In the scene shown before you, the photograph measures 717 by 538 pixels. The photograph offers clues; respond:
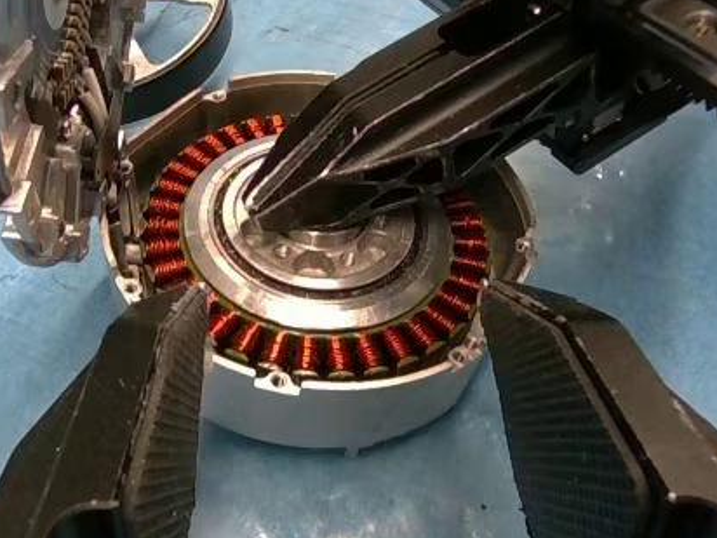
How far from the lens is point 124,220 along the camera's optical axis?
143 millimetres

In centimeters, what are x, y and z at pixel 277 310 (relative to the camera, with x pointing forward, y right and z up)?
(13.5, -1.6, -0.8)

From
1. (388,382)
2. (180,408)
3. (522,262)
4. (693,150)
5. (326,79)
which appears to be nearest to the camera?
(180,408)

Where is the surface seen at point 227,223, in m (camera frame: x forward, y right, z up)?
(0.147, -0.028, 0.010)

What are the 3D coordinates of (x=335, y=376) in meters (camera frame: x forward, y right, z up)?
(0.129, -0.005, -0.020)

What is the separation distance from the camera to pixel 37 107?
9.7 cm

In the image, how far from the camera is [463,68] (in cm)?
13.4

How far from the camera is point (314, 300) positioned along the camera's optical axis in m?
0.139

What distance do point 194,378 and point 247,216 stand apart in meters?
0.056

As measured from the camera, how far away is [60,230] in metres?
0.108

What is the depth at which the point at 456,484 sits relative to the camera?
14.6 cm

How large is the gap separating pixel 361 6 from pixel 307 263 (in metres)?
0.176

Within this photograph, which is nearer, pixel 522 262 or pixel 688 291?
pixel 522 262

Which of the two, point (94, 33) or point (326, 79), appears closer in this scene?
point (94, 33)

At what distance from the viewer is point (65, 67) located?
107 mm

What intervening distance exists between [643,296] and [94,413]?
15.8 cm

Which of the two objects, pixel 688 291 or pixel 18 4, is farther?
pixel 688 291

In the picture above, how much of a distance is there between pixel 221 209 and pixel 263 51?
0.121 metres

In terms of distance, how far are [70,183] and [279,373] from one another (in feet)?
0.162

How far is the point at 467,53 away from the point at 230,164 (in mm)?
59

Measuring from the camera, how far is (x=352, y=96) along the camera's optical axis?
0.454ft

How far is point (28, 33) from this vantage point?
9.1 centimetres

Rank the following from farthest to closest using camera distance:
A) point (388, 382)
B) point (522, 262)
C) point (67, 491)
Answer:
point (522, 262), point (388, 382), point (67, 491)
